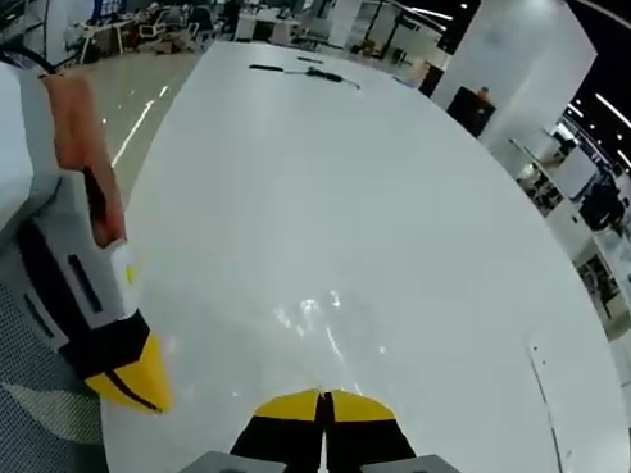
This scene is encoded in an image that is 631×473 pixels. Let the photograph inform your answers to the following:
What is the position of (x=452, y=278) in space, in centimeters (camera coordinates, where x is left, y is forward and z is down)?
(-20.5, 36.7, 6.1)

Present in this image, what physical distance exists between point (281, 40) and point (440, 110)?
3.95 meters

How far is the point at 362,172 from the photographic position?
19.04 inches

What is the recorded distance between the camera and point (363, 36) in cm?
413.8

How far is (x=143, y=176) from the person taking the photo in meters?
0.33

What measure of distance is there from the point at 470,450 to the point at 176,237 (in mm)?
424

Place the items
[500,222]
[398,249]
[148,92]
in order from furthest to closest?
1. [148,92]
2. [500,222]
3. [398,249]

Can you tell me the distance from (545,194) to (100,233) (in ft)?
13.38

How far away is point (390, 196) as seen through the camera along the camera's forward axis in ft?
1.50

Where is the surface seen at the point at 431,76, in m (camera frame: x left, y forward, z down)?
(-1.292, 2.491, -1.861)

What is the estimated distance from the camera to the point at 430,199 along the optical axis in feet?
1.63

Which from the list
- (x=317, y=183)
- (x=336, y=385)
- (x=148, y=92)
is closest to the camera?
(x=336, y=385)

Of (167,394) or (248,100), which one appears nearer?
(167,394)

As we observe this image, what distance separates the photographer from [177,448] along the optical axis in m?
0.15

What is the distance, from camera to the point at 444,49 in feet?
7.33

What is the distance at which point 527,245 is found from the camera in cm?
54.1

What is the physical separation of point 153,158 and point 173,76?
3.71 meters

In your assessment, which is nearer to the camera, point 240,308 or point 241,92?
point 240,308

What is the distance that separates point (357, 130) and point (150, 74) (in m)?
3.94

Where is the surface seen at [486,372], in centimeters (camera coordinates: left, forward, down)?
(-22.8, 27.3, 17.7)

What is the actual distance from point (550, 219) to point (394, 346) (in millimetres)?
2107

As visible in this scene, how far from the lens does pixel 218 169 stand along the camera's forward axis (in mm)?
381

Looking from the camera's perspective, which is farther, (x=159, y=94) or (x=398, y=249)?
(x=159, y=94)
